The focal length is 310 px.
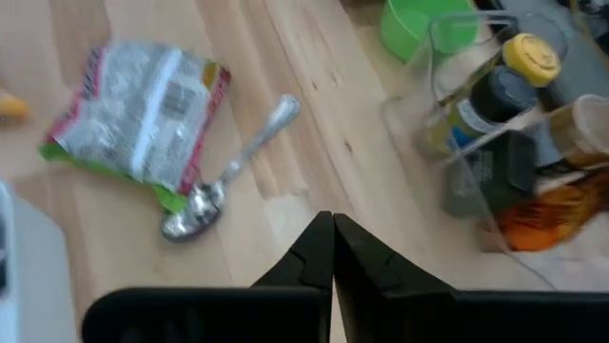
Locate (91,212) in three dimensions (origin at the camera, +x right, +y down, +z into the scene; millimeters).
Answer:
(-166, 30, 238)

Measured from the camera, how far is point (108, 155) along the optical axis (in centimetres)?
22.5

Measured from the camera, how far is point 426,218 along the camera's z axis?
1.023 feet

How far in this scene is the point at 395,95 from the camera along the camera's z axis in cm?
36.0

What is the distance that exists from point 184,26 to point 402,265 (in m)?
0.342

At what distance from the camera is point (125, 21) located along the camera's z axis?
0.306 metres

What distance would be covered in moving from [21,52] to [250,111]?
0.203 metres

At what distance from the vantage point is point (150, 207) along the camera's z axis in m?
0.251

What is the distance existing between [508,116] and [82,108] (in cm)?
33.7

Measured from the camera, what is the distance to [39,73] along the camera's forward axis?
0.267 metres

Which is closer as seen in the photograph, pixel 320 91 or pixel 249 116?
pixel 249 116

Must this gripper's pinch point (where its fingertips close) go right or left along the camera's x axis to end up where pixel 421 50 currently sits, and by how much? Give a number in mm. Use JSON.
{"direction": "right", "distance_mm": 88}

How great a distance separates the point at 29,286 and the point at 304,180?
0.662 feet

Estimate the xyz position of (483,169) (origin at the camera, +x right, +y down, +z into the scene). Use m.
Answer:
(0.159, -0.005, 0.275)

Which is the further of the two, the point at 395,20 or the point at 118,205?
the point at 395,20

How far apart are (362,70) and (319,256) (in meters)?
0.328

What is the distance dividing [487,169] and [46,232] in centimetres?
33.6

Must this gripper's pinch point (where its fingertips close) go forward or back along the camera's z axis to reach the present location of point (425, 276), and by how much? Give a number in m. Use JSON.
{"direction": "back", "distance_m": 0.046}

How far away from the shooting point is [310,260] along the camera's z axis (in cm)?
6.9

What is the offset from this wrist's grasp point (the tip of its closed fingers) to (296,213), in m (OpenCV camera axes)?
(-0.019, 0.017, 0.171)

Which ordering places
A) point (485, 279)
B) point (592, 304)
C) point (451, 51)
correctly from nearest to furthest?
point (592, 304) < point (485, 279) < point (451, 51)

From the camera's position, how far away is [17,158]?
9.40 inches

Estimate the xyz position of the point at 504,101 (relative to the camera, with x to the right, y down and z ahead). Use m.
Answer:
(0.157, -0.058, 0.242)

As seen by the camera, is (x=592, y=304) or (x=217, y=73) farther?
(x=217, y=73)

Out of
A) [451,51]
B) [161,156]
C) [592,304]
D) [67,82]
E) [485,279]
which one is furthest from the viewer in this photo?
[451,51]

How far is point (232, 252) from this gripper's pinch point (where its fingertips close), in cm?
16.8

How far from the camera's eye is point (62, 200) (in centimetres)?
23.6
